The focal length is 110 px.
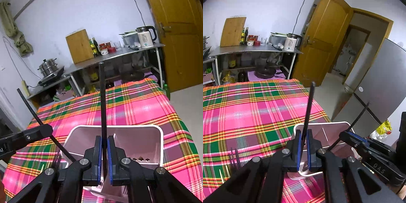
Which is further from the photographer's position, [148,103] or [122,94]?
[122,94]

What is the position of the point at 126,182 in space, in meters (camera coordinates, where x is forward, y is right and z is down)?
(0.061, 0.017, 0.055)

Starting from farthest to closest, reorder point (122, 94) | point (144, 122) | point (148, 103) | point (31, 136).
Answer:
point (122, 94), point (148, 103), point (144, 122), point (31, 136)

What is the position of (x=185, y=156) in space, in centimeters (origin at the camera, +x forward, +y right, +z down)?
(17.2, 18.6, 11.5)

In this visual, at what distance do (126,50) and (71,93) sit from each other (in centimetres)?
82.5

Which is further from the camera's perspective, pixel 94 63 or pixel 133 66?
pixel 133 66

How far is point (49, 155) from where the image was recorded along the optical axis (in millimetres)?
334

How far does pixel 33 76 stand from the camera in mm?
1509

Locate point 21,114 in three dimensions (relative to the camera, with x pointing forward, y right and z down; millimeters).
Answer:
(1187, -1043, 138)

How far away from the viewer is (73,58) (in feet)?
4.911

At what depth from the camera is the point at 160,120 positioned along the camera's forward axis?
0.953ft

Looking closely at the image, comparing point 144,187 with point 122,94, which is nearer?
point 144,187

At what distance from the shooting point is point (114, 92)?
52.9 cm

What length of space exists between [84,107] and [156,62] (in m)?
1.207

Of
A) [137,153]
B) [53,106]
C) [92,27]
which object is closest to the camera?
[137,153]

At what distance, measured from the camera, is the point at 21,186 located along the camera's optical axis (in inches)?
9.40

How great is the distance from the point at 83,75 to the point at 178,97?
1326 mm

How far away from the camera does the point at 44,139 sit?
0.416 m

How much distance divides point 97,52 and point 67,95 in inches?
27.36

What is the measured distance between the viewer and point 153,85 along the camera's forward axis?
458 millimetres

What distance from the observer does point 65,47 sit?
1.438 meters

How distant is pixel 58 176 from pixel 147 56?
1629 mm

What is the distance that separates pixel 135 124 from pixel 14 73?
157.3 centimetres
